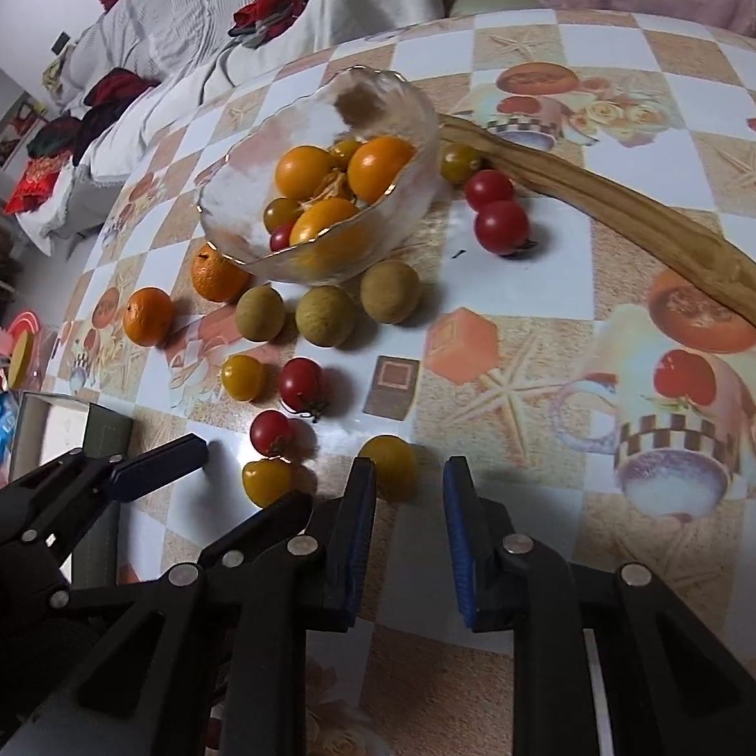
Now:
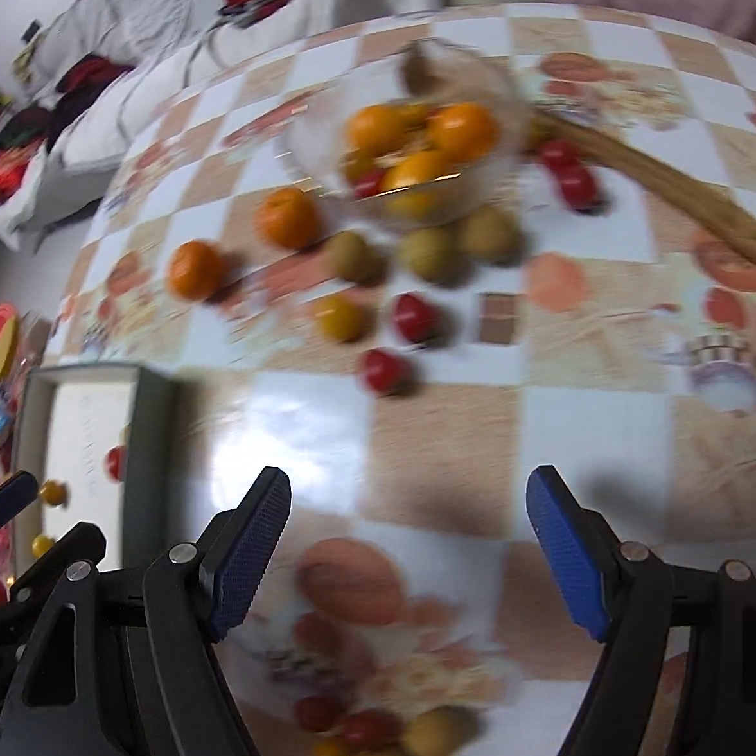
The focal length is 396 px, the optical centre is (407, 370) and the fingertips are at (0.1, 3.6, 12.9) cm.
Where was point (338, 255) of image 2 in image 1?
[245, 314]
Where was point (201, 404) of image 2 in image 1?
[145, 445]
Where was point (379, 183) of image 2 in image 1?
[288, 236]
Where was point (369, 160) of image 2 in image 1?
[293, 207]
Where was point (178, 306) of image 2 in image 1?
[137, 347]
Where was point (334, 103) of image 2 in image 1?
[266, 146]
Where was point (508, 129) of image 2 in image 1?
[426, 163]
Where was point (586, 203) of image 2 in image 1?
[513, 246]
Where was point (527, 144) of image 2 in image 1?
[457, 177]
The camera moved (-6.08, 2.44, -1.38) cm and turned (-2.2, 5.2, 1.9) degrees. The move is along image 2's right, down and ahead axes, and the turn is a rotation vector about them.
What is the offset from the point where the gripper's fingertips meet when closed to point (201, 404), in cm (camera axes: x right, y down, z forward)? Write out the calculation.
In image 1: (145, 445)
Lens distortion: too large to triangulate
Depth ≈ 20.4 cm
Right of the camera ≈ -11.8 cm
Down from the camera ≈ 2.0 cm
Offset = (right, down, depth) − fingertips = (-11.8, 2.0, 20.4) − (0.1, 3.6, 12.9) = (-11.9, -1.6, 7.5) cm
Between the fingers? no
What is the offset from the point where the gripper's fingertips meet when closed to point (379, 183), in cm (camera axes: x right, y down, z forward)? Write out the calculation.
In image 1: (288, 236)
Lens distortion: significant, but it mostly cancels in the depth
With the camera's turn undone = (288, 236) rotated by (2.2, -5.2, -1.9) degrees = (241, 219)
Shift in x = 241 − 379 = -138 px
Pixels from centre = 241 − 407 = -166 px
Depth = (focal length × move right − pixels from centre × move ahead) / shift = (396 × (-6.08) − (-166) × (-1.38)) / (-138) = (-2407.68 − 229.08) / (-138) = -2636.76 / (-138) = 19.1 cm
Right of the camera ≈ -1.4 cm
Down from the camera ≈ -9.9 cm
Offset = (right, down, depth) − fingertips = (-1.4, -9.9, 19.1) − (0.1, 3.6, 12.9) = (-1.5, -13.5, 6.2) cm
Between the fingers? no
